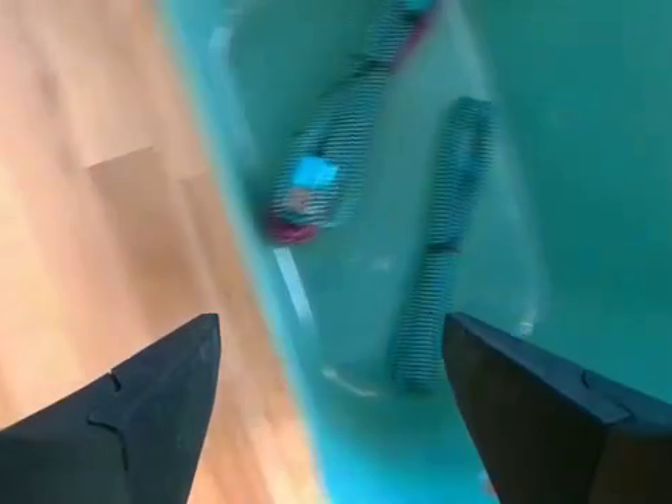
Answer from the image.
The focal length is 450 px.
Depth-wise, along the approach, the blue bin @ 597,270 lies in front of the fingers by twelve centimetres.
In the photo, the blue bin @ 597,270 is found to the right of the gripper.
